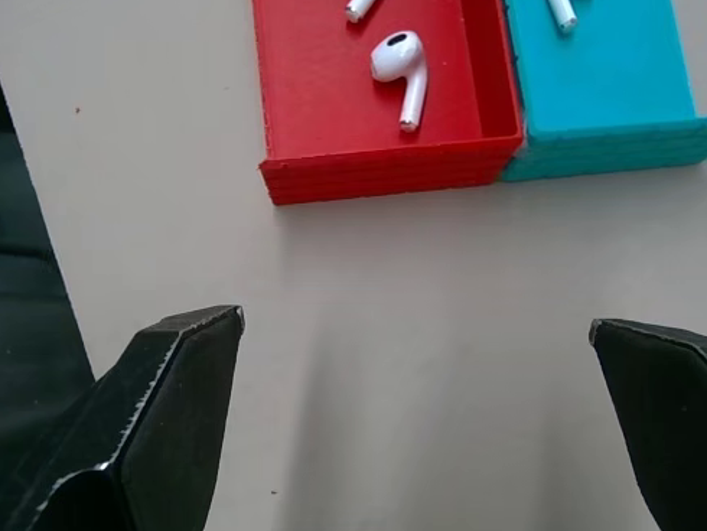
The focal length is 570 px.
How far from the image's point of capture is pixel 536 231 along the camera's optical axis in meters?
0.176

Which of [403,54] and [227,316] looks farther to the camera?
[403,54]

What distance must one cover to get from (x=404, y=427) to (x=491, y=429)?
2.5cm

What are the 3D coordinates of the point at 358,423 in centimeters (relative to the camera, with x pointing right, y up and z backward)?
(0.2, -4.5, -16.1)

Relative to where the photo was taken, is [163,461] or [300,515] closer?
[163,461]

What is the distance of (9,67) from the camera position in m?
0.189

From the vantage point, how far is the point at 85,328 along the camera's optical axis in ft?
0.552

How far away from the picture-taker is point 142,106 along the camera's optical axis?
0.186 metres

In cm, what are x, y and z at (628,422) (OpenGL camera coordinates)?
(4.4, -2.5, -8.9)

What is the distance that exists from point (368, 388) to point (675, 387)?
0.100 m

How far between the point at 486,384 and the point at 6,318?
0.285 m

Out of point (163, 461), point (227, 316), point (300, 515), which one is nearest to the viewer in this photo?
point (163, 461)

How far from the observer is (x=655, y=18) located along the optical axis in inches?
7.56

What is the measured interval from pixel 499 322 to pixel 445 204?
4.0cm

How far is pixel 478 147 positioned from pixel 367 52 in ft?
0.191

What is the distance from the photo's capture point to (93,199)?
7.00 inches

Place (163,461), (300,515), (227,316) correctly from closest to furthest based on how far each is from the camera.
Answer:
(163,461) < (227,316) < (300,515)

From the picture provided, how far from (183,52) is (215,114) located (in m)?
0.025

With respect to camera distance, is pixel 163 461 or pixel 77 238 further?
pixel 77 238

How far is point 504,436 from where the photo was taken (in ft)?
0.525

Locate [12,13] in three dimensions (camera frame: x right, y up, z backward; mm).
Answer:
(-110, 81, -193)

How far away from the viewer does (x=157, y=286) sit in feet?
0.562

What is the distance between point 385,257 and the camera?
17.4 cm
